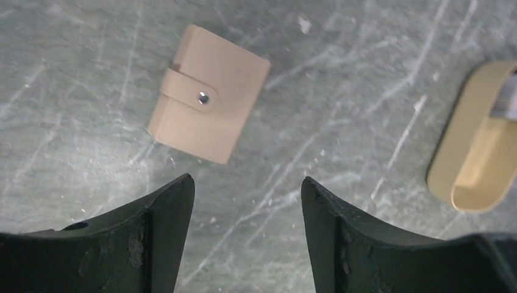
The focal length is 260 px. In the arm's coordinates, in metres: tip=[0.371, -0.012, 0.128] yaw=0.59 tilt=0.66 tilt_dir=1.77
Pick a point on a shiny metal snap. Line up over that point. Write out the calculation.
Shiny metal snap: at (203, 99)
Spot straight below the gripper: (220, 136)
Error right in the image ≈ -0.014 m
Error up in the image ≈ 0.035 m
Image right, in the arm's axes = (cos(yaw), sin(yaw)) = (cos(0.59), sin(0.59)) = (0.831, 0.556)
Image up, in the arm's axes = (-sin(yaw), cos(yaw)) = (-0.556, 0.831)
Move = error right × image right + error up × image up = -0.014 × (0.831, 0.556) + 0.035 × (-0.556, 0.831) = (-0.031, 0.021) m
Target = tip + move = (0.371, -0.012) + (-0.031, 0.021) = (0.340, 0.009) m
Length of the move = √((-0.031)² + 0.021²) = 0.037 m
Lined up before the move (within 0.02 m)? 0.037 ≥ 0.02, so no
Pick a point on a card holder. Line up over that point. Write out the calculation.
Card holder: at (216, 74)
Spot straight below the gripper: (220, 136)
Error right in the image ≈ -0.002 m
Error up in the image ≈ 0.056 m
Image right, in the arm's axes = (cos(yaw), sin(yaw)) = (cos(0.59), sin(0.59)) = (0.831, 0.556)
Image up, in the arm's axes = (-sin(yaw), cos(yaw)) = (-0.556, 0.831)
Move = error right × image right + error up × image up = -0.002 × (0.831, 0.556) + 0.056 × (-0.556, 0.831) = (-0.033, 0.045) m
Target = tip + move = (0.371, -0.012) + (-0.033, 0.045) = (0.338, 0.033) m
Length of the move = √((-0.033)² + 0.045²) = 0.056 m
Lined up before the move (within 0.02 m)? 0.056 ≥ 0.02, so no
